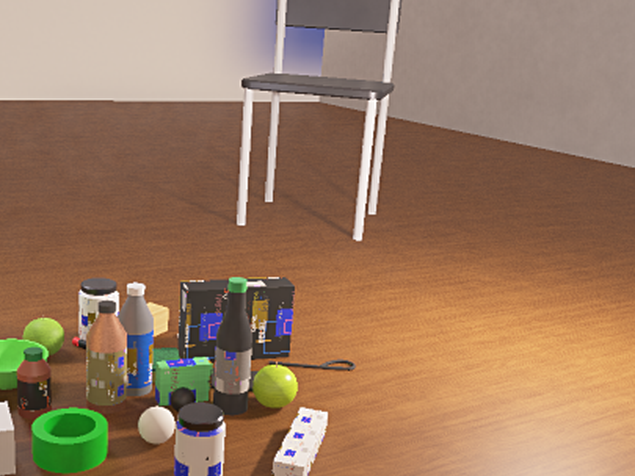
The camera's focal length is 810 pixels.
1. If I'm looking through this camera, how far away is the spot at (204, 323)?
A: 379 cm B: 239 cm C: 151 cm
C: 151 cm
2. between the spot at (126, 263) and the jar at pixel (199, 445) which is further from camera
A: the spot at (126, 263) B: the jar at pixel (199, 445)
A: the spot at (126, 263)
3. Let me know the depth of the spot at (275, 313).
A: 239 cm B: 156 cm
B: 156 cm
4. closer to camera: the spot at (336, 221) or the spot at (491, 462)?
A: the spot at (491, 462) B: the spot at (336, 221)
A: the spot at (491, 462)
5. Depth to the spot at (181, 348), please.
A: 154 cm B: 84 cm
A: 154 cm
6. If I'm looking through this camera, how far away is the spot at (634, 324)?
A: 198 cm B: 331 cm
A: 198 cm
7. What distance is there between the spot at (126, 263) and the jar at pixel (199, 445)?
A: 22 cm B: 49 cm C: 108 cm D: 237 cm
C: 108 cm
